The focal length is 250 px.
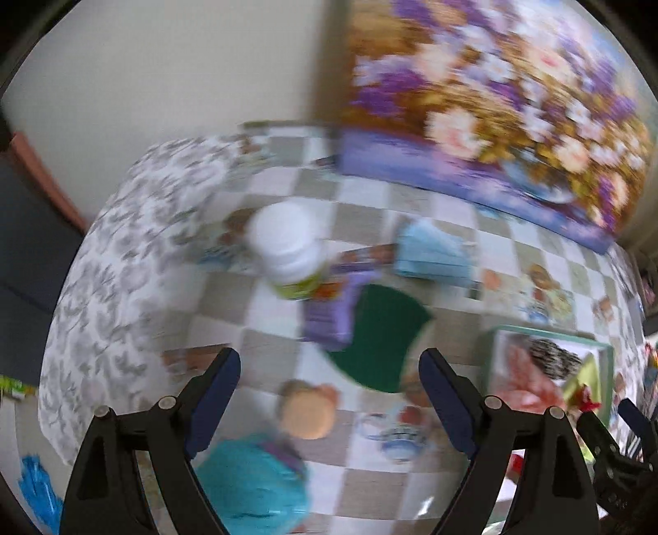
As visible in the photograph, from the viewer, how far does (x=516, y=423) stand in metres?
0.055

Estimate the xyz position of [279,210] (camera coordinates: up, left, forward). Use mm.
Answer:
(57, 38, 192)

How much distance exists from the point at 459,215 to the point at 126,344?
48.9cm

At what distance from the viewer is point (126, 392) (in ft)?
0.725

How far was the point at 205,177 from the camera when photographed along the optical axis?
358 millimetres

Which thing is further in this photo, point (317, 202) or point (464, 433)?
point (317, 202)

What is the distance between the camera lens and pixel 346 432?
21.4 centimetres

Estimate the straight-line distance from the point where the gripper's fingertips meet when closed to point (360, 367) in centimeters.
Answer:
9.7

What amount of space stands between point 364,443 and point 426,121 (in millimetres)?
374

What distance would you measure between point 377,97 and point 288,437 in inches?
15.52

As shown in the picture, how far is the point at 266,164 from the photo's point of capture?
1.185 feet

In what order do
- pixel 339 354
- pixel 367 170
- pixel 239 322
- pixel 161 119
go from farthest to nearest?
1. pixel 161 119
2. pixel 367 170
3. pixel 239 322
4. pixel 339 354

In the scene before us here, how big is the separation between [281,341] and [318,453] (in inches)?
4.79

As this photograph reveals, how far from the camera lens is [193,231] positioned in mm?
313

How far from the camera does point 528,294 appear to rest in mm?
262

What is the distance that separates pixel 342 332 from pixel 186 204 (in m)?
0.310

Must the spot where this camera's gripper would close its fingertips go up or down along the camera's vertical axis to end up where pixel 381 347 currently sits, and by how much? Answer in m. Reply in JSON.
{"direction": "down", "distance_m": 0.024}

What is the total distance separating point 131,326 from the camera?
0.257 m

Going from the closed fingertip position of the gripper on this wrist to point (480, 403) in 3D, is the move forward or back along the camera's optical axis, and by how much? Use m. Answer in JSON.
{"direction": "back", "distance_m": 0.063}

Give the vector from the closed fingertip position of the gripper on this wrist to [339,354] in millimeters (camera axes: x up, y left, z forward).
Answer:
(-29, -11, 88)

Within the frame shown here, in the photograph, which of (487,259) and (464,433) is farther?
(487,259)

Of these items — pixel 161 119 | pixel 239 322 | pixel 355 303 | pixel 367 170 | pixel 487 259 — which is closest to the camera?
pixel 355 303

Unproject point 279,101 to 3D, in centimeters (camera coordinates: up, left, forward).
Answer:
(31.5, 8.4, 35.2)

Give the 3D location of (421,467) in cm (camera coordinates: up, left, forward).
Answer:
(-18.8, -9.6, 19.3)

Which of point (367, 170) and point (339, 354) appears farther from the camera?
point (367, 170)

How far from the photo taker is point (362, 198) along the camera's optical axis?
1.066 ft

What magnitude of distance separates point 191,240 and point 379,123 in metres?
0.295
